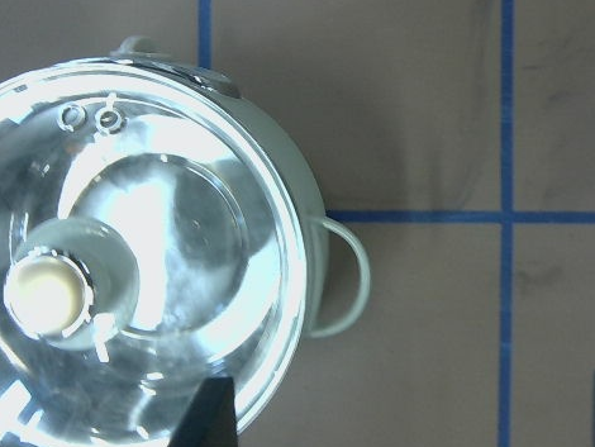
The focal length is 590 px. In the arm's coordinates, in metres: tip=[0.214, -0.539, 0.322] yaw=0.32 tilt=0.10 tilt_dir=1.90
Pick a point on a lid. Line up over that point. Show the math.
Lid: pixel (133, 264)
Where the gripper would land: (383, 244)
Offset right in the picture ≈ -0.147 m
Offset up in the picture ≈ 0.009 m, ignoring height (the point only appears below the landing spot because of the viewpoint)
Picture right, in the arm's axes = (cos(yaw), sin(yaw)) = (cos(0.32), sin(0.32)) = (0.949, 0.315)
Picture up, in the arm's axes = (-sin(yaw), cos(yaw)) = (-0.315, 0.949)
Move = offset right × picture right + offset up × picture up = -0.147 × (0.949, 0.315) + 0.009 × (-0.315, 0.949) = (-0.142, -0.038) m
New position = tip + move = (0.214, -0.539) + (-0.142, -0.038) = (0.072, -0.577) m
Distance to move = √((-0.142)² + (-0.038)²) = 0.147 m
Lined up before moving (within 0.02 m)? 0.147 ≥ 0.02, so no
